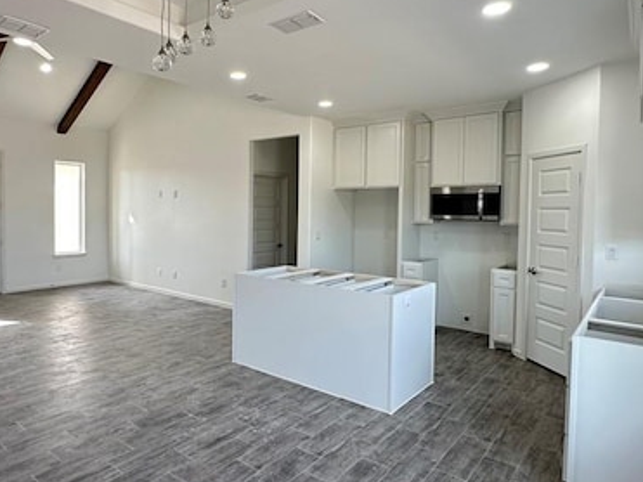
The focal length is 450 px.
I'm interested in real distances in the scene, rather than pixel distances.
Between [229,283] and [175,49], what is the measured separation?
16.1ft

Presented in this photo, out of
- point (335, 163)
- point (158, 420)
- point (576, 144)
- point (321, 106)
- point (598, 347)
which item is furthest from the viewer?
point (335, 163)

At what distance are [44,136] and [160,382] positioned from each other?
240 inches

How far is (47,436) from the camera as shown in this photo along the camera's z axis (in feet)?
9.25

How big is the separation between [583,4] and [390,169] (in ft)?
10.7

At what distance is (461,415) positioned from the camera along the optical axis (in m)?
3.71

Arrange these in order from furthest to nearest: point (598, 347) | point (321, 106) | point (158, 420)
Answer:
1. point (321, 106)
2. point (158, 420)
3. point (598, 347)

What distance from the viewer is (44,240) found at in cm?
763

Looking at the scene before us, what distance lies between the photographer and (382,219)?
691 cm

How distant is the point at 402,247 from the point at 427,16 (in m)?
3.50

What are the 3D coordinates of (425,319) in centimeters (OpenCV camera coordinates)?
(83, 67, 412)

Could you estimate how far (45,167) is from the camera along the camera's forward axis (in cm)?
758

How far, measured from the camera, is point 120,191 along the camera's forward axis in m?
8.49

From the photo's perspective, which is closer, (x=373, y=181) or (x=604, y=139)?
(x=604, y=139)

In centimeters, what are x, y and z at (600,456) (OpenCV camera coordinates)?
(138, 110, 265)

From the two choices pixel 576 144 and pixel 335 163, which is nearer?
pixel 576 144

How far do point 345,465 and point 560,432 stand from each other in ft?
5.47

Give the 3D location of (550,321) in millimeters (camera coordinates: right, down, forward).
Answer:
(2144, 769, 4894)

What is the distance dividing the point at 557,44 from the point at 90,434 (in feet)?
14.5

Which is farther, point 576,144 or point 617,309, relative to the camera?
point 576,144

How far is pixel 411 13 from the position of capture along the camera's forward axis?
9.74 ft

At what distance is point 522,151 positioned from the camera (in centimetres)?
520

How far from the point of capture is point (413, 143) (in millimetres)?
6251
